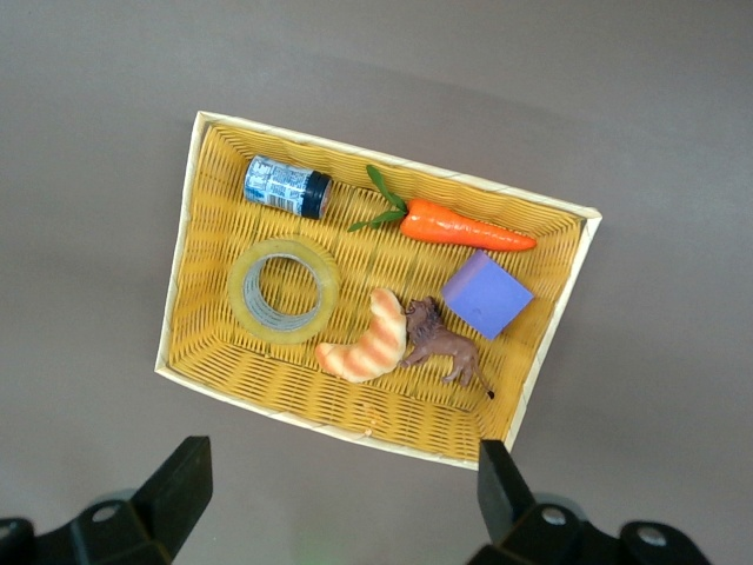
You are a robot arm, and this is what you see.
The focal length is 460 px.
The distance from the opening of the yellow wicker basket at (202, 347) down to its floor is 0.065 m.
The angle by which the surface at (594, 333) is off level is 0 degrees.
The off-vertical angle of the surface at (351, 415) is 29 degrees.
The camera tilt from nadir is 12 degrees.
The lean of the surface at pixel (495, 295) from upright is 89 degrees.
